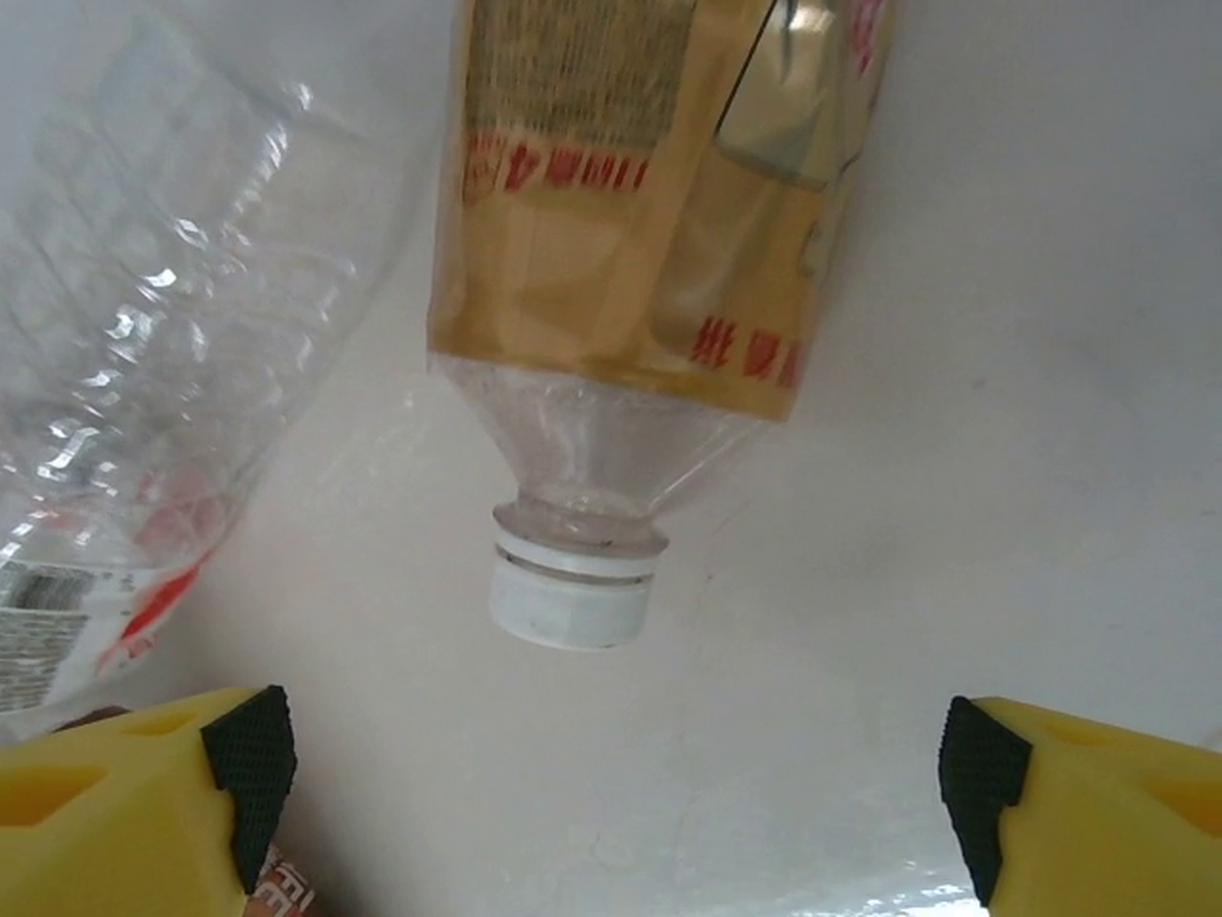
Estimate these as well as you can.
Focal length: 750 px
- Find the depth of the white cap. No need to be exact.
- about 13 centimetres
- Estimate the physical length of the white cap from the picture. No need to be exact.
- about 3 centimetres
